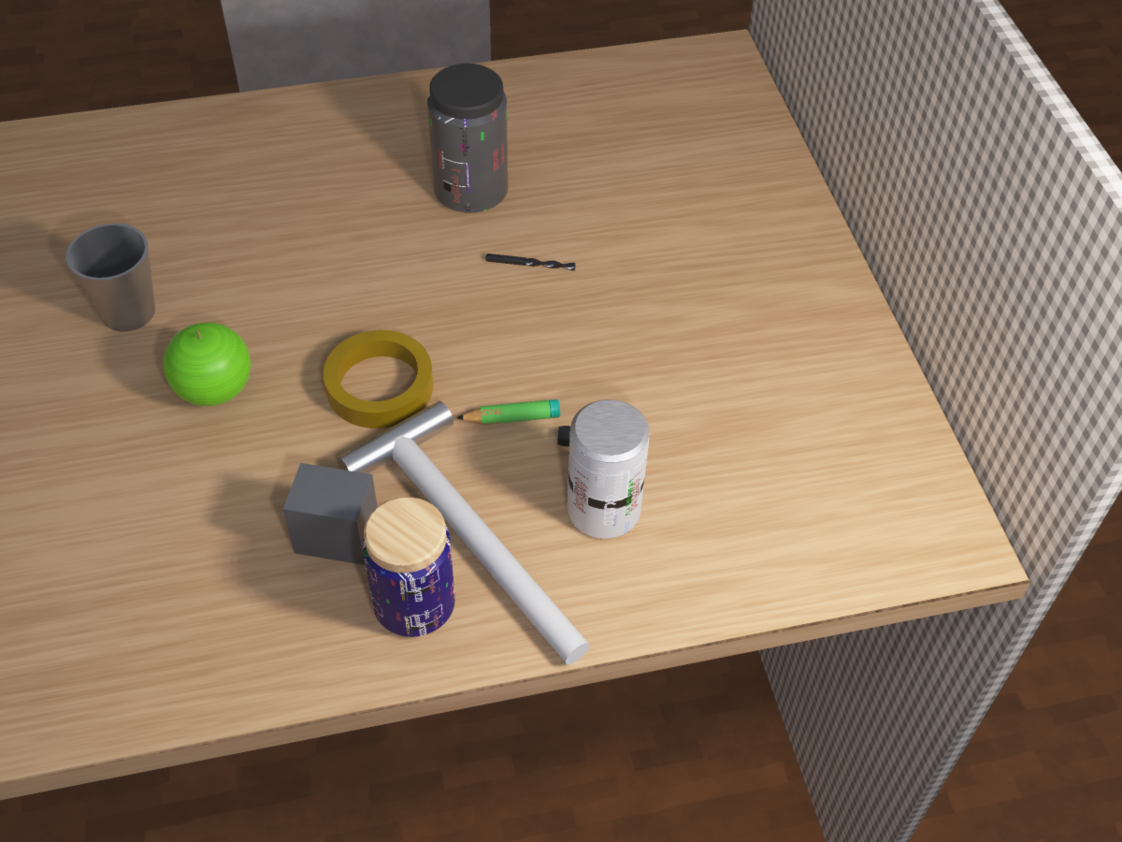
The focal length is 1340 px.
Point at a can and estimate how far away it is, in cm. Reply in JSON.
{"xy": [607, 468], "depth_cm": 109.7}
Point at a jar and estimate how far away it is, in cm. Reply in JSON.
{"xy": [468, 137], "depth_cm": 135.0}
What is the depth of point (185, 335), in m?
1.229
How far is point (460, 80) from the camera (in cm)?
135.2
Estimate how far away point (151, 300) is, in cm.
131.9
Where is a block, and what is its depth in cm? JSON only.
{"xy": [329, 512], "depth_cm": 111.5}
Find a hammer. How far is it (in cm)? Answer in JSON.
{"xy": [465, 521], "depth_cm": 116.4}
